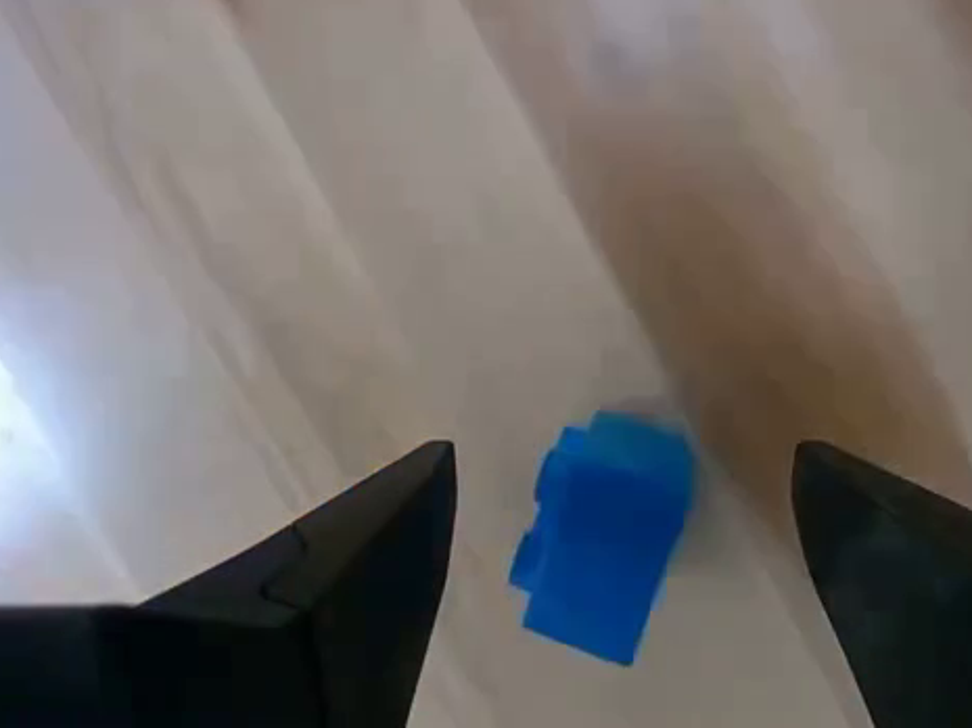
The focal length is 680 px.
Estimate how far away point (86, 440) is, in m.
0.158
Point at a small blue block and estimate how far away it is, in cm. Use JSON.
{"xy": [609, 534], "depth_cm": 11.3}
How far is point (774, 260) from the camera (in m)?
0.127
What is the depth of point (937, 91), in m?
0.119
